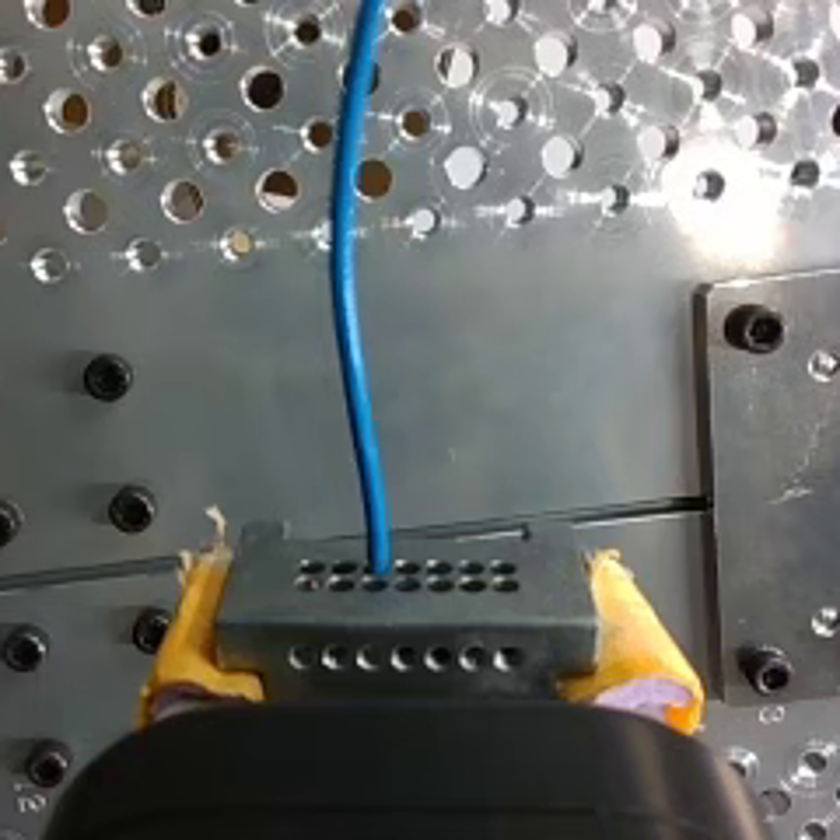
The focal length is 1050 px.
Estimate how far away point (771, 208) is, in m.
0.225
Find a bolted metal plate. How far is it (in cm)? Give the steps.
Pixel: (820, 474)
Opposite edges: (813, 271), (832, 694)
Size in the image = √((832 − 813)² + (694 − 271)²) = 423 px
Real size ≈ 10.0 cm
Distance = focal length × real size ÷ size in the image = 1050 × 10.0 ÷ 423 = 24.8 cm
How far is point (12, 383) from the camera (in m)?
0.230
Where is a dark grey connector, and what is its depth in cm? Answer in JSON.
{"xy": [404, 614], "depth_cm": 10.9}
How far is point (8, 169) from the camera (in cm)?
21.8
